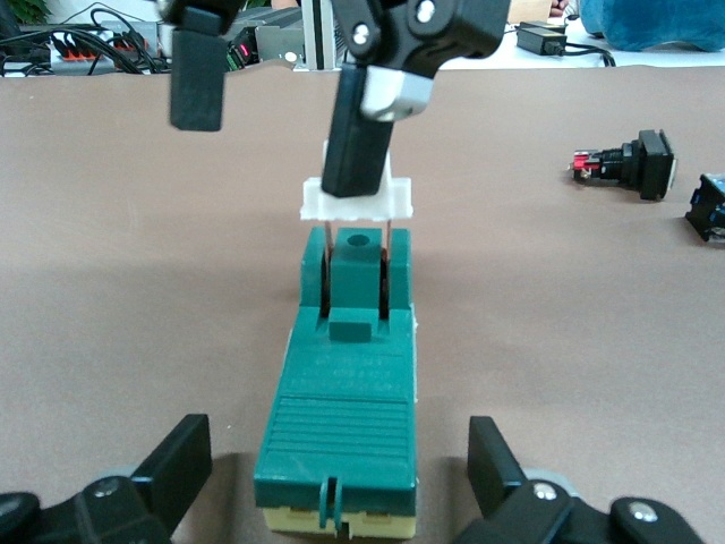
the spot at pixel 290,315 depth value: 0.212 meters.
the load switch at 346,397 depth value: 0.134 meters.
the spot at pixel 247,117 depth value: 0.465 meters.
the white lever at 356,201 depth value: 0.170 meters.
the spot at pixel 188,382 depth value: 0.180 meters.
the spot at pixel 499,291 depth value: 0.225 meters.
